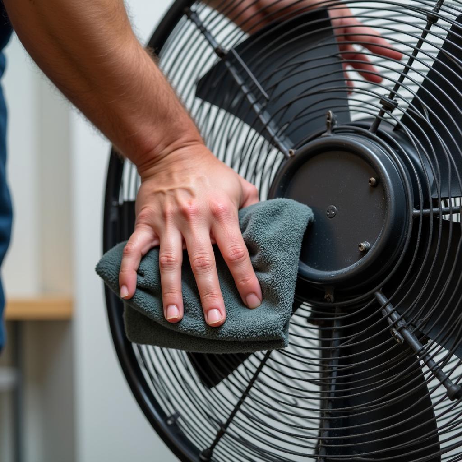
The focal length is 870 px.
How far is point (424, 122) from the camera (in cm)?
85.0
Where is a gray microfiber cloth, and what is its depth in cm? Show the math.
Position in the image: (240, 322)
Endpoints: (126, 331), (299, 254)
Span in the image = sqrt((299 - 126)^2 + (331 - 254)^2) = 189 px
Actual span ≈ 18.5 cm
Distance from the camera = focal length * actual span / span in the image = 870 * 18.5 / 189 = 85.2 cm
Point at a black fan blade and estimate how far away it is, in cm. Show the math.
Position in the image: (283, 78)
Endpoints: (203, 99), (340, 62)
Span in the image = sqrt((340 - 203)^2 + (99 - 62)^2) = 142 px
Actual span ≈ 15.5 cm
Distance from the camera = focal length * actual span / span in the image = 870 * 15.5 / 142 = 95.0 cm
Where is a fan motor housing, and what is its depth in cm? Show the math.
Position in the image: (347, 209)
Endpoints: (331, 134), (361, 284)
Span in the image = sqrt((361 - 331)^2 + (284 - 134)^2) = 153 px
Actual span ≈ 15.1 cm
Distance from the camera = focal length * actual span / span in the image = 870 * 15.1 / 153 = 85.9 cm
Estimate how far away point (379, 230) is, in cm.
83.2
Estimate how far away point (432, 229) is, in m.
0.804
